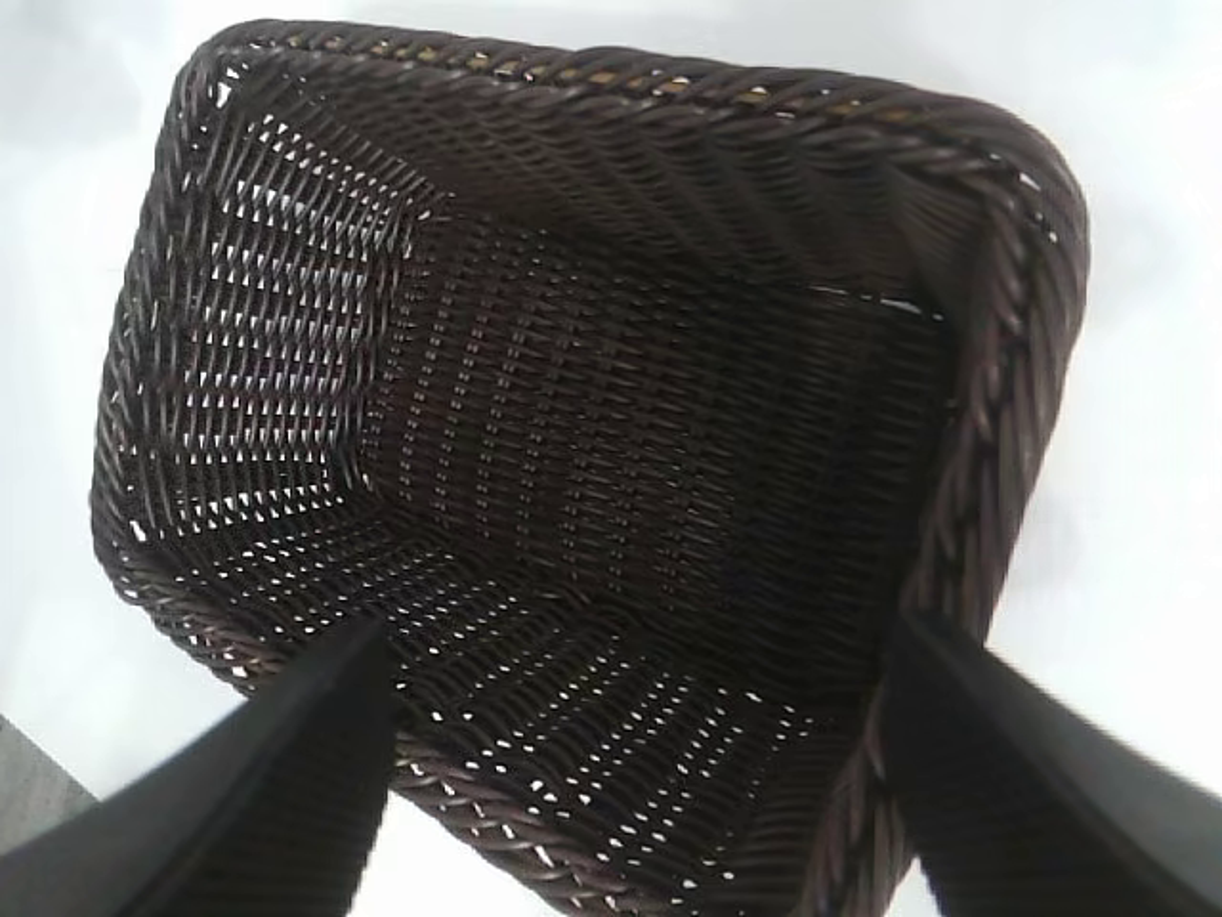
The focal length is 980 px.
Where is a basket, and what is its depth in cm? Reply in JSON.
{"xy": [625, 373], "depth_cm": 34.1}
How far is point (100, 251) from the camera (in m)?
0.51
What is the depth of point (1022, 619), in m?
0.28
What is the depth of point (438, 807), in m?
0.24
